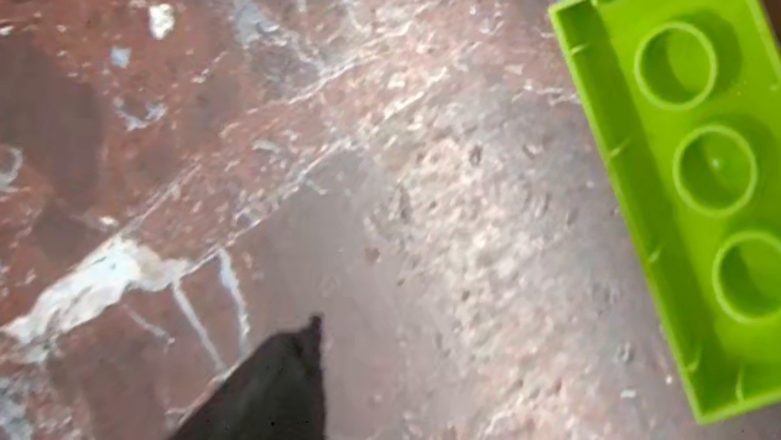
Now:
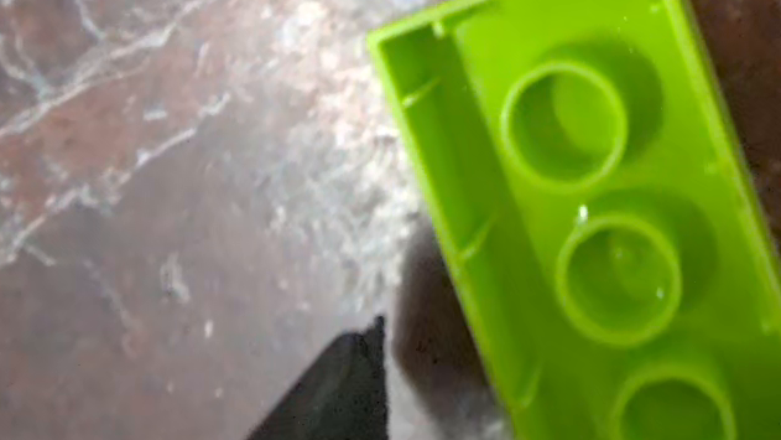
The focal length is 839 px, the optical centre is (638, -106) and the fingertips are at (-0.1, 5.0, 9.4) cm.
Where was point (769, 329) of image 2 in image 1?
out of view
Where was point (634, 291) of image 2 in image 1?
[725, 182]
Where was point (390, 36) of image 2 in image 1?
[561, 8]
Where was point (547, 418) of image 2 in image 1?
[668, 273]
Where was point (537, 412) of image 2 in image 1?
[661, 267]
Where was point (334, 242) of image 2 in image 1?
[520, 168]
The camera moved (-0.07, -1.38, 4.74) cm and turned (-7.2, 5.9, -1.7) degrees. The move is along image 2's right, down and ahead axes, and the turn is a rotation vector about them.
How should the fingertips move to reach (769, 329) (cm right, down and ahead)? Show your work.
Same point in image 1: out of view, so can't triangulate
Estimated depth ~ 9.1 cm
Right of the camera ~ 1.4 cm
Down from the camera ~ 4.4 cm
From the fingertips = (right, down, depth) - fingertips = (1.4, 4.4, 9.1) - (-0.1, 5.0, 9.4) = (1.5, -0.6, -0.3) cm
Between the fingers? yes
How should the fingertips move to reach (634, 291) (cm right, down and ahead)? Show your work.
Same point in image 1: (725, 182)
Lens distortion: small
Corrected for the turn = (725, 182) rotated by (7.2, -5.9, 1.7) degrees = (630, 68)
Disparity in y = 68 - 291 = -223 px
Pixels from centre = 68 - (-106) = 174 px
Depth = (focal length * move down - pixels from centre * move ahead) / disparity = (839 * (-1.38) - 174 * 4.74) / (-223) = (-1157.82 - 824.76) / (-223) = -1982.58 / (-223) = 8.9 cm
Right of the camera ~ 0.0 cm
Down from the camera ~ 3.9 cm
From the fingertips = (right, down, depth) - fingertips = (0.0, 3.9, 8.9) - (-0.1, 5.0, 9.4) = (0.1, -1.1, -0.5) cm
Between the fingers? maybe
